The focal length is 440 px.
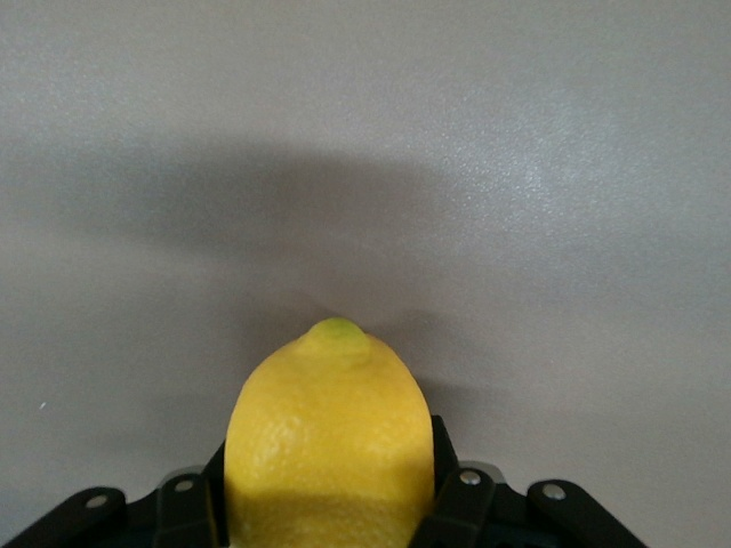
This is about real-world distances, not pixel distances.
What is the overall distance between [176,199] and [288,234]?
0.134 ft

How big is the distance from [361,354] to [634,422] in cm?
10.9

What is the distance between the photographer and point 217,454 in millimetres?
129

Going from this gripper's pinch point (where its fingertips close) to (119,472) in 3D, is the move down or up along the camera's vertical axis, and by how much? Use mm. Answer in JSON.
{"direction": "down", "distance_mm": 19}

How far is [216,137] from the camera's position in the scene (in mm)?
149

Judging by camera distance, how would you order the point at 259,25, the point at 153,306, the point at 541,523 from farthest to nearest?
the point at 153,306 → the point at 259,25 → the point at 541,523

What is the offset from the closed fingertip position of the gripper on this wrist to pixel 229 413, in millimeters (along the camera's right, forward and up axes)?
(-43, 5, 7)

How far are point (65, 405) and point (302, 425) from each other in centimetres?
11.7

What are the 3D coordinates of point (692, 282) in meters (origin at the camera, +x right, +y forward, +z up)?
(0.112, 0.151, -0.002)

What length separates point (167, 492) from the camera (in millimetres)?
109

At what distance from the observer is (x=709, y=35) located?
13.6cm

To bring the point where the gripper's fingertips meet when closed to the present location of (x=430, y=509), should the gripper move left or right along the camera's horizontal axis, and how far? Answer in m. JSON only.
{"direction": "right", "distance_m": 0.027}

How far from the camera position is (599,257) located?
0.15 meters

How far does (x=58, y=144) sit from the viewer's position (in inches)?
5.95

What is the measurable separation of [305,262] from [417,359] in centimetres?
5.4

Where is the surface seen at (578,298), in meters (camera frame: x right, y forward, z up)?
(0.074, 0.154, -0.008)

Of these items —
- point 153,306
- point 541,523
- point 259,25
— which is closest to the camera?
point 541,523

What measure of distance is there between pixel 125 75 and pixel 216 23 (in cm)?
3.6

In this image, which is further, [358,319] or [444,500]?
[358,319]

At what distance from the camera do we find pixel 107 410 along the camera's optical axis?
0.17 m

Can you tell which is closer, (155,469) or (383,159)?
(383,159)

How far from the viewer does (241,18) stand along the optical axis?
141 millimetres

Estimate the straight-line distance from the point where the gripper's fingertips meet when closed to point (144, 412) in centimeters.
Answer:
7.7

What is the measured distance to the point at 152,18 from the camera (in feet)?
0.47

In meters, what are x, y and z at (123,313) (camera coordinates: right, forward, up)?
(-0.091, 0.163, -0.014)

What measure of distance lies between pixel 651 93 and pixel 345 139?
99 millimetres
